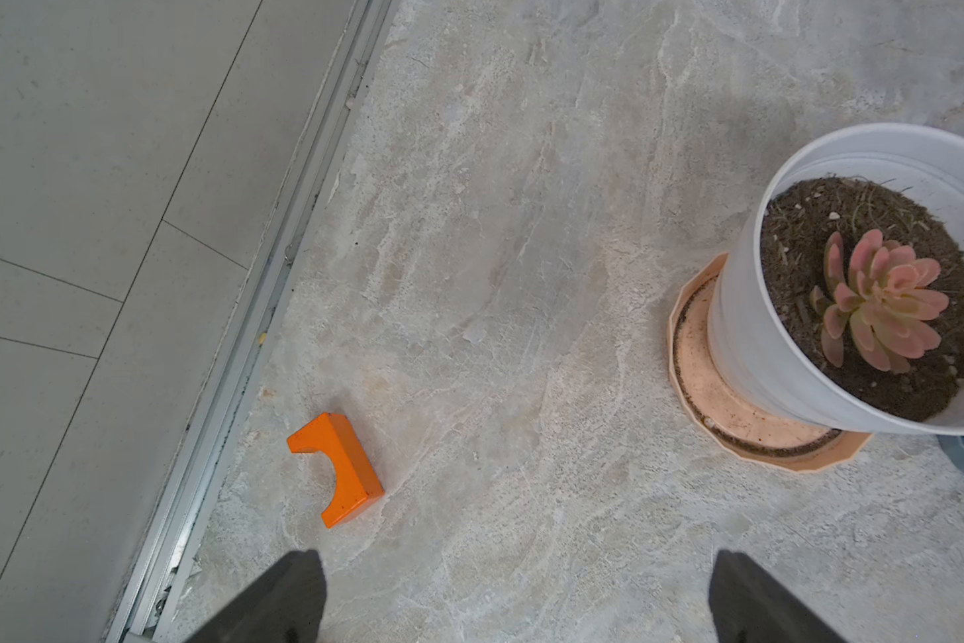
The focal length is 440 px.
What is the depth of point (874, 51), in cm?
35.2
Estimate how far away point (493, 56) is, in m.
0.380
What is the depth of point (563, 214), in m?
0.337
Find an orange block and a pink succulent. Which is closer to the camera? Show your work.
Orange block: pixel (330, 438), depth ~ 27.4 cm
Pink succulent: pixel (886, 308), depth ~ 20.1 cm
Compare the depths: 20.1 < 27.4
Answer: pink succulent
